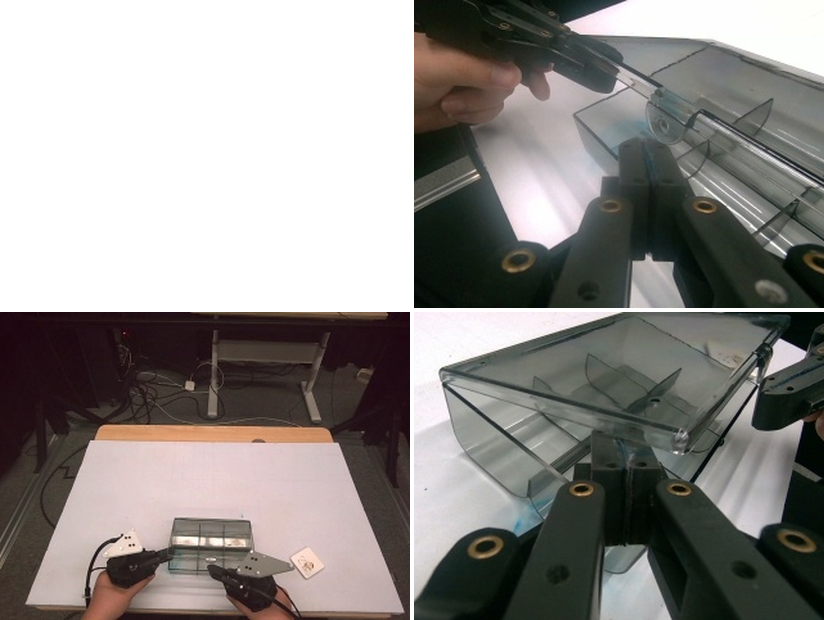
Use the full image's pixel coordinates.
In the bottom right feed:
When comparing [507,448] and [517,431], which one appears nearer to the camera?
[507,448]

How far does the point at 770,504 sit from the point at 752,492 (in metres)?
0.015

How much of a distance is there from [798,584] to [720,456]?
185 mm

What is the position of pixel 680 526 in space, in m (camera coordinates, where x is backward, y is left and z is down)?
(-0.064, -0.014, 0.014)

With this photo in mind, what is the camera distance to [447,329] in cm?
23.7

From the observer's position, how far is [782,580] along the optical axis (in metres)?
0.050

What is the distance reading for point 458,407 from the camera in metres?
0.131

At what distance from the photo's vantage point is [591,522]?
64mm

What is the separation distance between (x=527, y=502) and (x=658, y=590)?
0.084 meters

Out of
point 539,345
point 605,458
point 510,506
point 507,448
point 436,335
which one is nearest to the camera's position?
point 605,458

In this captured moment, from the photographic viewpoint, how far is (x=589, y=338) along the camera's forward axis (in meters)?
0.212

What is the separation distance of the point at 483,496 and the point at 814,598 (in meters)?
0.145

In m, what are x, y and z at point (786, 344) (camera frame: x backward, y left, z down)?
(-0.487, -0.281, -0.205)

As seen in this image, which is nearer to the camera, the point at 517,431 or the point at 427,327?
the point at 517,431

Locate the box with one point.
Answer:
[521,433]

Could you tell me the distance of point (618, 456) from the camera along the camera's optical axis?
91 millimetres

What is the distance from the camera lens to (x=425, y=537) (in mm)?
124

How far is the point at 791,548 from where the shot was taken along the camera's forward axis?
2.34 inches
